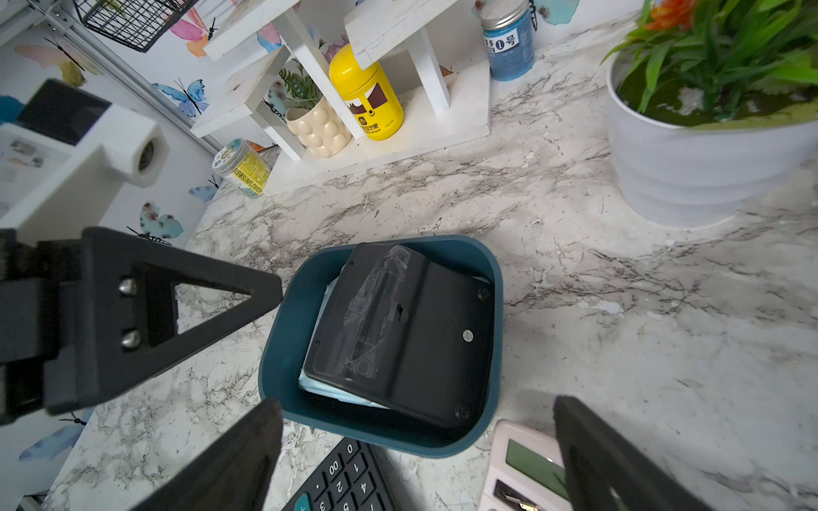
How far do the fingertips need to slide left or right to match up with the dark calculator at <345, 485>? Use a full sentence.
To line the gripper up with the dark calculator at <345, 485>, it needs to move 6.0 cm to the left.
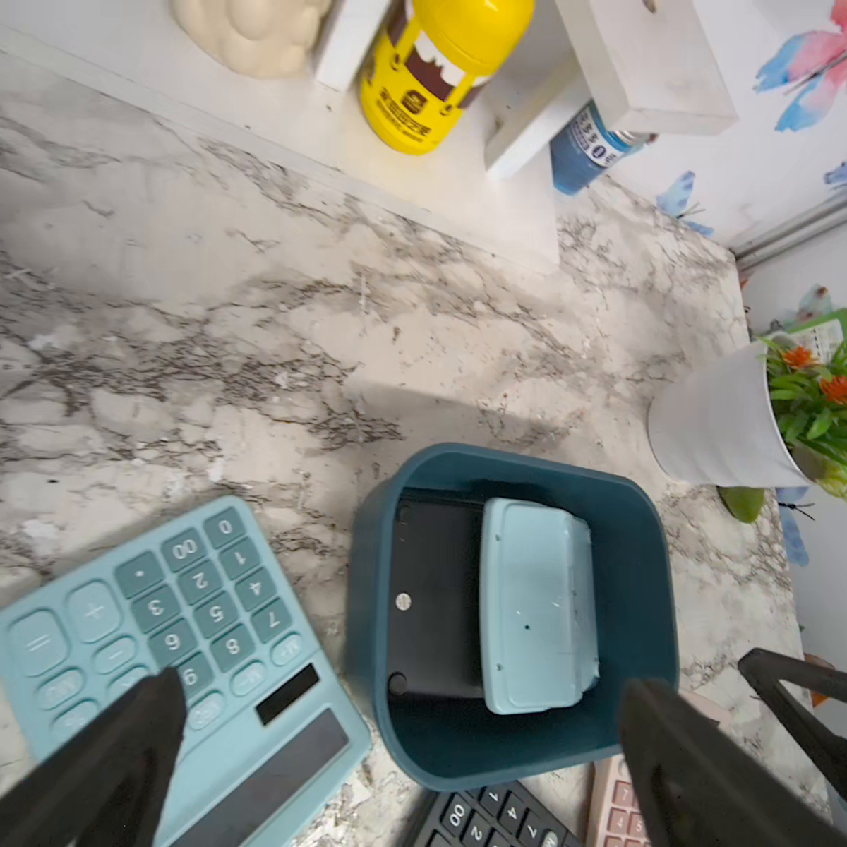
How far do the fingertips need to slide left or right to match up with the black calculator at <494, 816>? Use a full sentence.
To line the gripper up with the black calculator at <494, 816>, it needs to move 5.9 cm to the right.
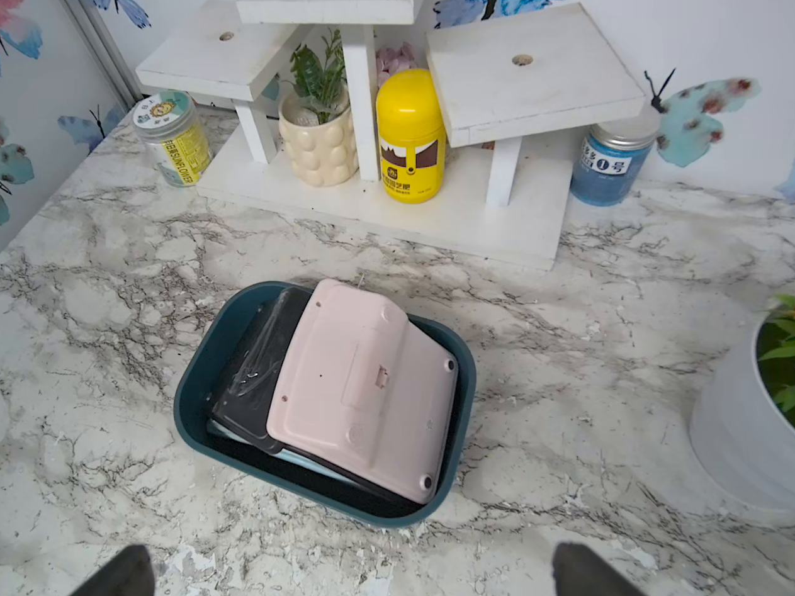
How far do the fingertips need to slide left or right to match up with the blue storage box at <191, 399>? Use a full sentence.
To line the gripper up with the blue storage box at <191, 399>, it needs to move 13.9 cm to the left.
